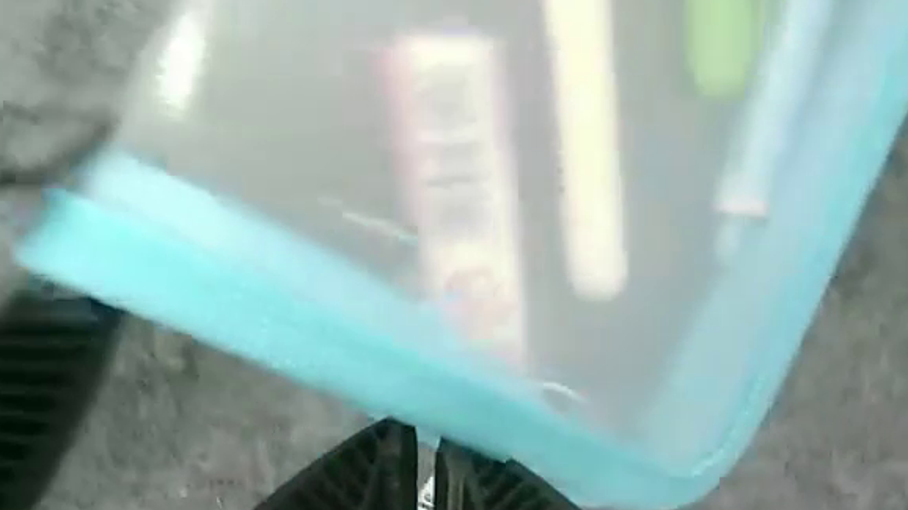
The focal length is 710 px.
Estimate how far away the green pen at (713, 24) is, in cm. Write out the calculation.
Physical size ~ 1.9 cm
Opposite edges: (685, 24), (762, 24)
Apparent size = 762 - 685 = 77 px
Distance = focal length * physical size / apparent size = 710 * 1.9 / 77 = 17.5 cm
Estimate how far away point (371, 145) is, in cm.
17.5
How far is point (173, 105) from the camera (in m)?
0.18
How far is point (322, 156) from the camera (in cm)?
17.5
